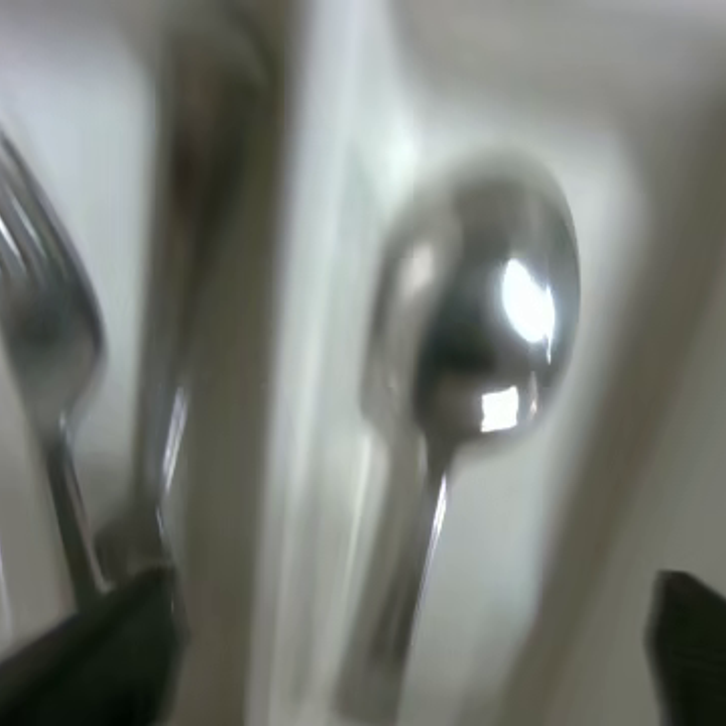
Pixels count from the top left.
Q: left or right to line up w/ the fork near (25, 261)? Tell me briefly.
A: The fork near (25, 261) lies to the gripper's left.
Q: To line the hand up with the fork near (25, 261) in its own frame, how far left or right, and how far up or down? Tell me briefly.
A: It's 9.2 centimetres left and 2.8 centimetres up.
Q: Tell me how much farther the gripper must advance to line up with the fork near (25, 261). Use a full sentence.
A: In the gripper's forward direction, the gap from the tips to the fork near (25, 261) measures 7.9 centimetres.
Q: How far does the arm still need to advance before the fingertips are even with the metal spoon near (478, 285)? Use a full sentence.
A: The along-axis distance from the fingertips to the metal spoon near (478, 285) works out to 7.8 centimetres.
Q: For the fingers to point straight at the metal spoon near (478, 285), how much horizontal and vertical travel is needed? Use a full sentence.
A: Pointing the fingers straight at the metal spoon near (478, 285) calls for a shift of 1.7 centimetres right and 2.3 centimetres up.
